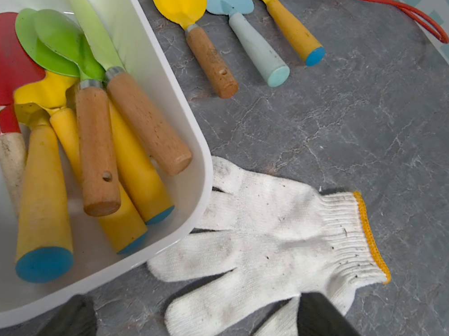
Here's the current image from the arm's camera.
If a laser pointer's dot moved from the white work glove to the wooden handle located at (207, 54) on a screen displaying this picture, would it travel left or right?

Left

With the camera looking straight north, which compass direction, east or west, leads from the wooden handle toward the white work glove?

East

